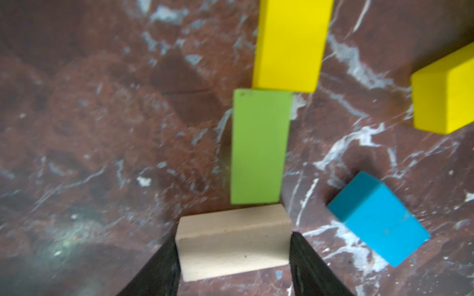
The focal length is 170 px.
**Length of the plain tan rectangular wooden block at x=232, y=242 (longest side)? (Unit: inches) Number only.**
2.3

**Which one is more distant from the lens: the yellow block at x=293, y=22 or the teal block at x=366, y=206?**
teal block

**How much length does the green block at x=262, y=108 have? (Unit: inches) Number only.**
1.9

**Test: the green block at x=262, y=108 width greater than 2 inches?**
no

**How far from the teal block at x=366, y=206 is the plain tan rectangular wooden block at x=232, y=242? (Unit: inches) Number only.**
2.9

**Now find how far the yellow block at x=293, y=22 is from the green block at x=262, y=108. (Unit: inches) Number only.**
1.2

